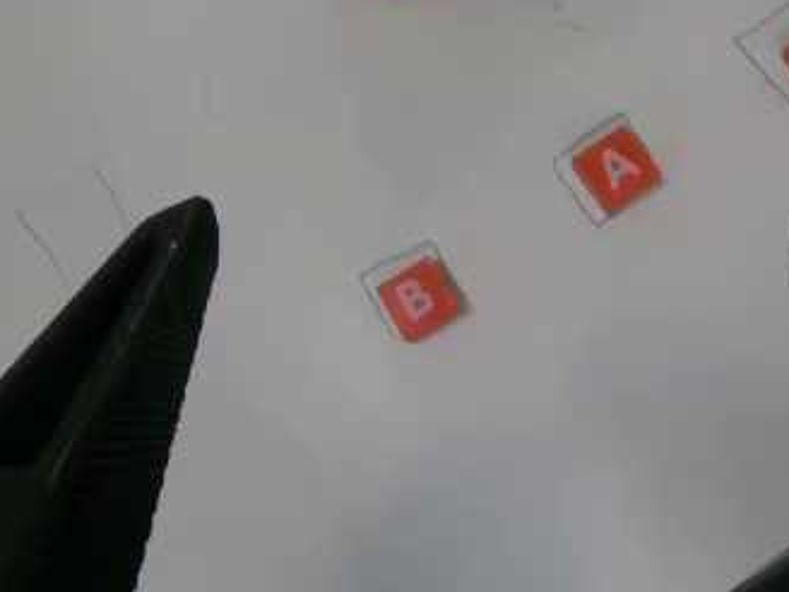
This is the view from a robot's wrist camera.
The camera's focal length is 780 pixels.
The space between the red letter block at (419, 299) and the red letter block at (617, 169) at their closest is 8 cm.
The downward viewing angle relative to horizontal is 79 deg.
